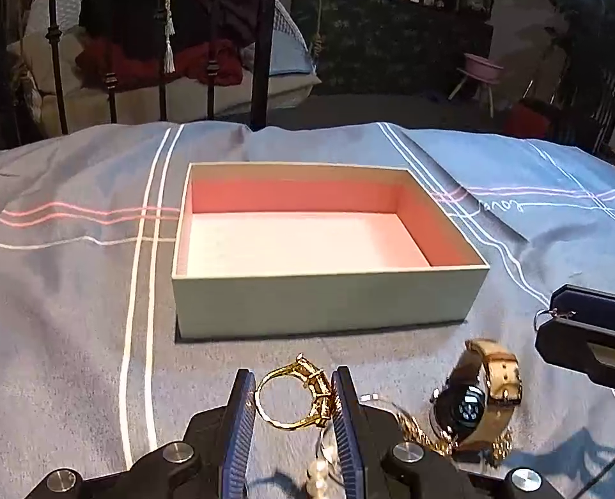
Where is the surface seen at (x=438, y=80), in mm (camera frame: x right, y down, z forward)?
(1020, -1328, 2739)

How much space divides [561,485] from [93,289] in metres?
0.314

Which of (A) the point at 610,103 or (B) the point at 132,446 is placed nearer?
(B) the point at 132,446

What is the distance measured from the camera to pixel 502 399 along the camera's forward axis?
0.499ft

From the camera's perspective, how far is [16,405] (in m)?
0.156

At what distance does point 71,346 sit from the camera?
19.2 cm

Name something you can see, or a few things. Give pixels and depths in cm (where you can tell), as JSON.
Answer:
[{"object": "gold ring", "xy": [294, 400]}, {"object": "pink-lined box", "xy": [321, 295], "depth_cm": 22.2}]

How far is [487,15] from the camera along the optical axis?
2.709m

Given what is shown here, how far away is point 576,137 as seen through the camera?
75.14 inches

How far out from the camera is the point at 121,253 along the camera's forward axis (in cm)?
27.5

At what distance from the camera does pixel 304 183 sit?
340mm

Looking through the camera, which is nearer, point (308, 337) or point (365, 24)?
point (308, 337)

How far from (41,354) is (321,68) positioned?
2457 millimetres

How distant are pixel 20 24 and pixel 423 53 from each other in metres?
2.557

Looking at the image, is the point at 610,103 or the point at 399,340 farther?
the point at 610,103

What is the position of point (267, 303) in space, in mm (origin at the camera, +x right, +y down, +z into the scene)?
(-22, 30, 217)

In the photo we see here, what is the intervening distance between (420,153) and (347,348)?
343mm

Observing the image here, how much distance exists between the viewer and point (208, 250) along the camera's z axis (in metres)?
0.297
